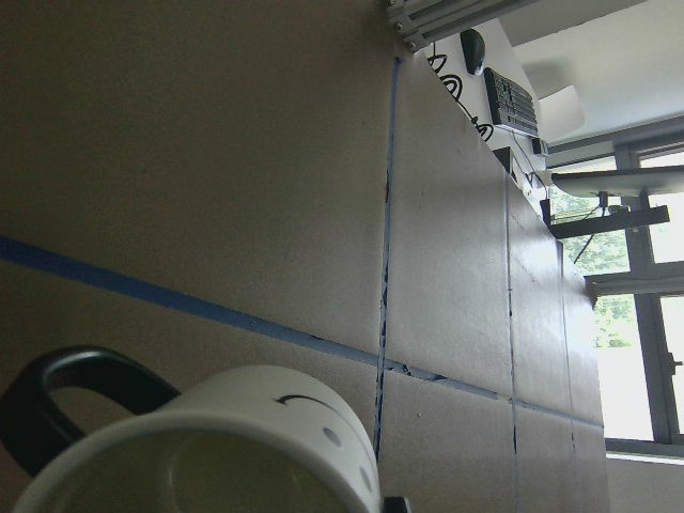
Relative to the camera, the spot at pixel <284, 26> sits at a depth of 396 mm.
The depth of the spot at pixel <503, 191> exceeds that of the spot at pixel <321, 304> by 465 mm.
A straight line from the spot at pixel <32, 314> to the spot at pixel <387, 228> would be 336 mm long.
